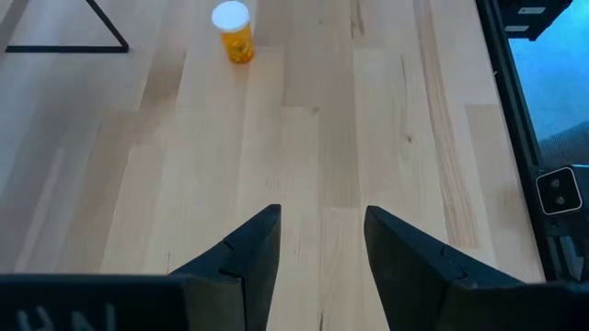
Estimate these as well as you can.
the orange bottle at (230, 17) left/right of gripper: left
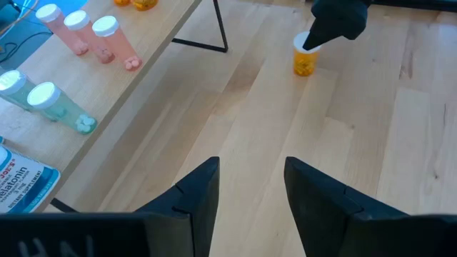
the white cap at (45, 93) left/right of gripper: left
